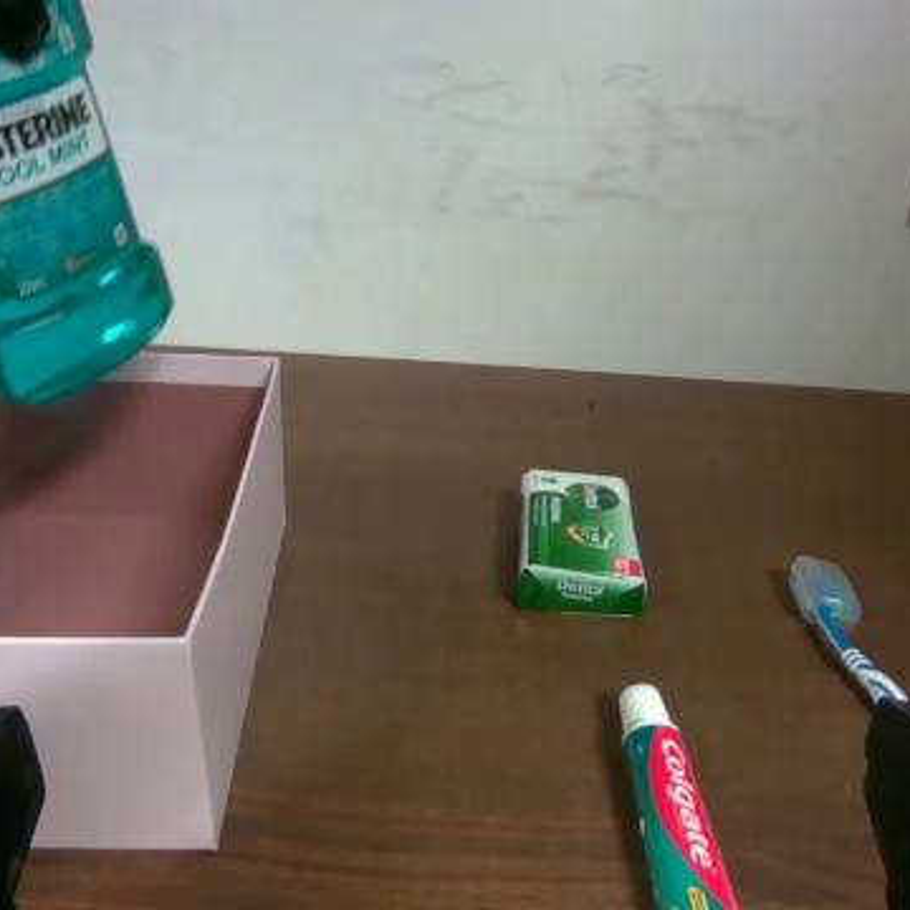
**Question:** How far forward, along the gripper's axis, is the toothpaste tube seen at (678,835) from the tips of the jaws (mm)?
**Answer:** 113 millimetres

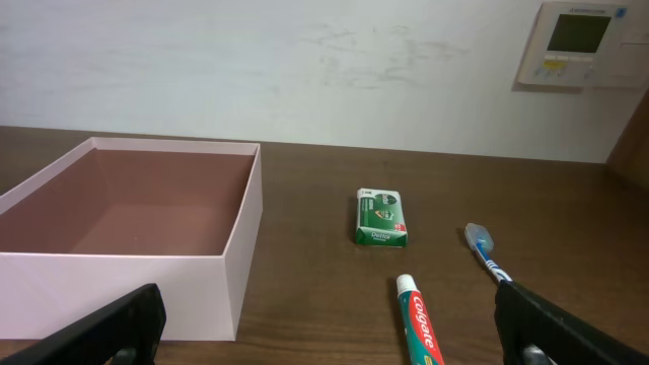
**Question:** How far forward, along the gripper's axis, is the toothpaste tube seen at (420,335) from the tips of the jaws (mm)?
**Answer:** 113 millimetres

